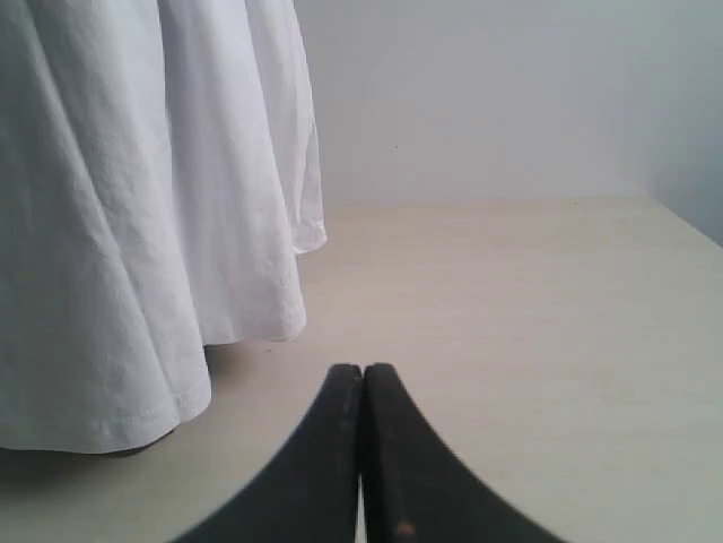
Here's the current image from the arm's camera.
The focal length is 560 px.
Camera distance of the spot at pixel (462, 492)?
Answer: 7cm.
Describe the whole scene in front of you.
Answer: You are looking across a mostly empty, pale beige surface with plain light walls beyond it. White material hangs in folds on the left, and the dark tips of your gripper point into view from the bottom.
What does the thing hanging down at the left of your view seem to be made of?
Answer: It seems to be made of fabric.
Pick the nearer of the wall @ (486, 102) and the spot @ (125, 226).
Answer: The spot @ (125, 226).
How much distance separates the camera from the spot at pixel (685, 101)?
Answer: 67cm.
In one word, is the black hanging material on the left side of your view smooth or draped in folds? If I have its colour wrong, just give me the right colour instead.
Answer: White
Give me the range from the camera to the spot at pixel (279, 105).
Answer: 39cm.
